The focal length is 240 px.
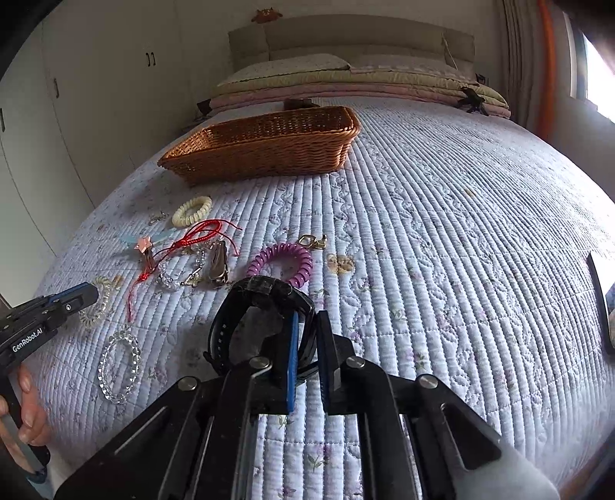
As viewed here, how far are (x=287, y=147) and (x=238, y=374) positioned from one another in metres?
0.249

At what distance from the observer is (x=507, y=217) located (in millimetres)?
208

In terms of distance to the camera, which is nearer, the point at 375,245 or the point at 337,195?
the point at 375,245

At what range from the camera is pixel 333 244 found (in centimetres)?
20.1

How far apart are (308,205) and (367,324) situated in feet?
0.477

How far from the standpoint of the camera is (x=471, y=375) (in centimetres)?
10.7

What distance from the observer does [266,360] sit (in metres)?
0.075

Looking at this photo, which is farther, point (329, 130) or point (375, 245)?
point (329, 130)

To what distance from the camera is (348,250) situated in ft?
0.637

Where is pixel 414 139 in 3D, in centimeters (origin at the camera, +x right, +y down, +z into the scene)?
(21.4, -23.0, 39.3)

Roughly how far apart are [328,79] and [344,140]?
1.006m

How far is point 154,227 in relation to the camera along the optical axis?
0.877ft

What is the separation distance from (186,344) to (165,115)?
188.4 centimetres

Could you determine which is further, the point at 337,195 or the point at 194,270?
the point at 337,195

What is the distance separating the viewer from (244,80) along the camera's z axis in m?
0.952

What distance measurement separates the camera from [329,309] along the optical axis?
15.6cm

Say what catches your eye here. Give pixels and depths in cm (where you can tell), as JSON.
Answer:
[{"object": "dark phone", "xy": [600, 300]}, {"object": "black watch", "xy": [261, 304], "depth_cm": 13.4}, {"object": "clear bead bracelet", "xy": [117, 365]}]

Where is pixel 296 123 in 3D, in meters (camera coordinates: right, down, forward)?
(-0.018, -0.239, 0.379)
